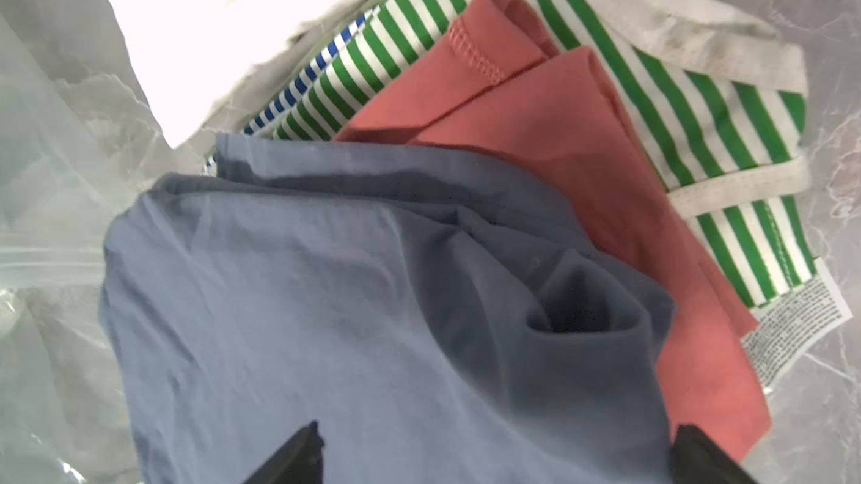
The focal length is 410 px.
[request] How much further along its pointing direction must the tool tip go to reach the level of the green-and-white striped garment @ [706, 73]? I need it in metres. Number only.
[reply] 0.077
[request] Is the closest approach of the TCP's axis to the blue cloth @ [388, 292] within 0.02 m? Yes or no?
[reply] No.
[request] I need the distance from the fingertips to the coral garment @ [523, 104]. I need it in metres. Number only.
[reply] 0.090
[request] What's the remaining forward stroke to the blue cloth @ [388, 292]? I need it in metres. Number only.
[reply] 0.049
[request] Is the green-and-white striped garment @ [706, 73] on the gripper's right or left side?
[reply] right
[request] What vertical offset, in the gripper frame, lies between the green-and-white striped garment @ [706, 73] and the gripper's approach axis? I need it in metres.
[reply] up 0.067
